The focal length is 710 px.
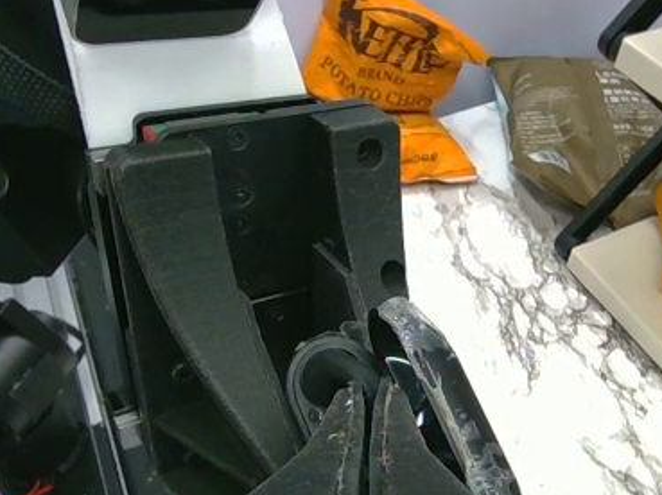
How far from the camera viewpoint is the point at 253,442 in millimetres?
161

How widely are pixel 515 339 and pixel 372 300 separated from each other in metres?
0.441

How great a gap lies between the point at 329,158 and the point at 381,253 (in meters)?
0.028

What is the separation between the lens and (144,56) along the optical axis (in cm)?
17.9

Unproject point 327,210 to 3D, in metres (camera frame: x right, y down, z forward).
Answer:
(-0.001, -0.009, 0.187)

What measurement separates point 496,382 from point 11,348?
0.354 metres

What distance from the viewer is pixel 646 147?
612mm

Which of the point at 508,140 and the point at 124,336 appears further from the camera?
the point at 508,140

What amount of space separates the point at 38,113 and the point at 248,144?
3.34 inches

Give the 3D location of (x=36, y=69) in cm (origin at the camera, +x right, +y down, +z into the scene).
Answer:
(-8.4, -5.1, 21.6)

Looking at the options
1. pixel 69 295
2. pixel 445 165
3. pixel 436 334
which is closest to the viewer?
pixel 436 334

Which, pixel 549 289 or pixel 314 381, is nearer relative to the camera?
pixel 314 381

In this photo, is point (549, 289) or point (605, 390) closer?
point (605, 390)

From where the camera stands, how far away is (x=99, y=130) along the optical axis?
176 mm

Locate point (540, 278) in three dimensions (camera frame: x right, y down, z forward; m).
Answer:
(0.194, 0.029, 0.638)

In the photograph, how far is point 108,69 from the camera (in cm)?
17.6

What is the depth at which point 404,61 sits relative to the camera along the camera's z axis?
0.715m

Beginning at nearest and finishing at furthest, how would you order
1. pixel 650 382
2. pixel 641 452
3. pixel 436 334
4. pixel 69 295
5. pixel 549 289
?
pixel 436 334 → pixel 641 452 → pixel 650 382 → pixel 549 289 → pixel 69 295

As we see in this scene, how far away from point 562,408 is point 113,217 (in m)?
0.459

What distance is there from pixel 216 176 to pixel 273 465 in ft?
0.233

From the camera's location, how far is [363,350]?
16.7cm

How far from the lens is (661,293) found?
1.894 feet

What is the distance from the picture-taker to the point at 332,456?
0.103 m
